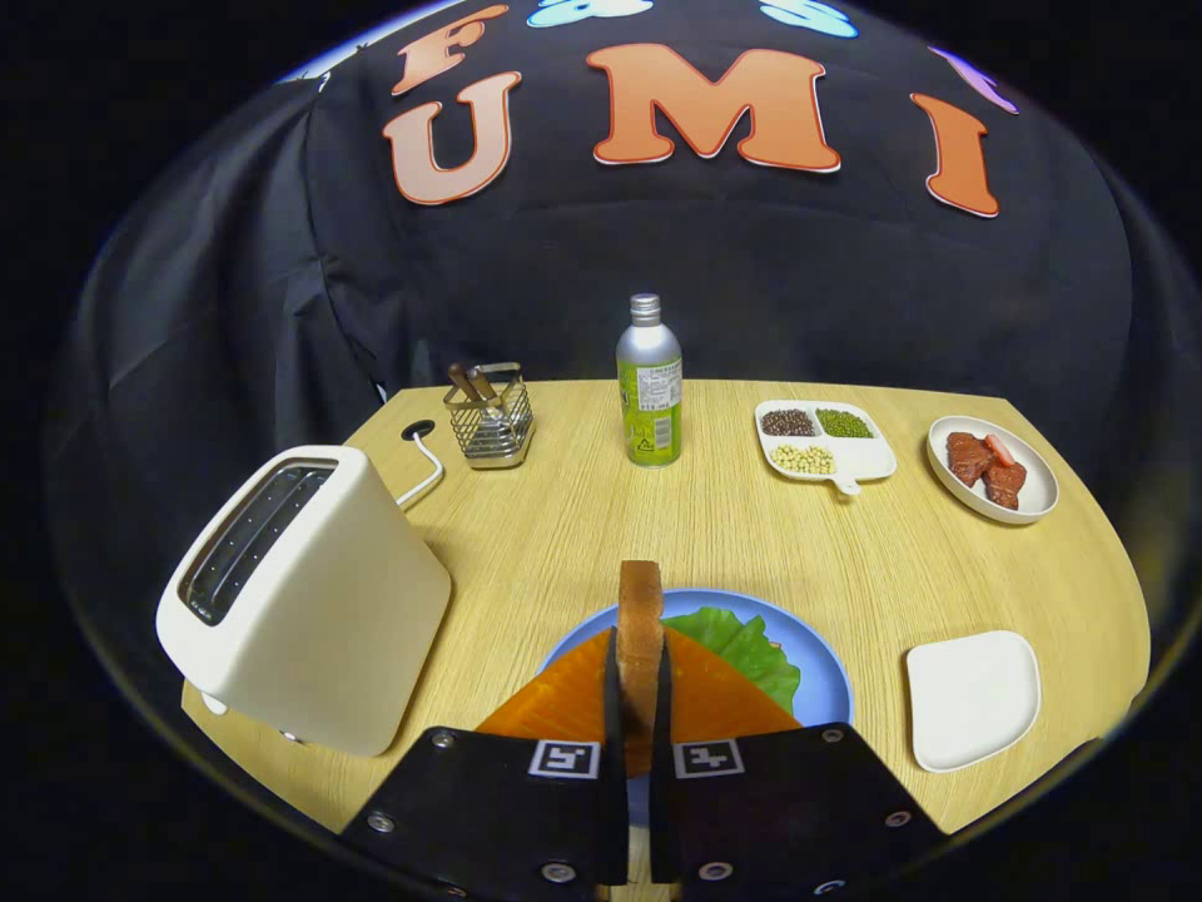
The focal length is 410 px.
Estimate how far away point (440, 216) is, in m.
0.554
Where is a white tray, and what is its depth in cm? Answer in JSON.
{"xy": [864, 459], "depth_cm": 41.7}
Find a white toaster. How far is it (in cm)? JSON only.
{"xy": [308, 590], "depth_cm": 15.3}
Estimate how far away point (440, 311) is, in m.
0.723
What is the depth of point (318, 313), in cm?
61.8
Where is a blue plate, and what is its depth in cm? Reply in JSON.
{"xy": [825, 687], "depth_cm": 21.1}
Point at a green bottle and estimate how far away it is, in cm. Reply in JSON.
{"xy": [647, 346], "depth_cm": 36.6}
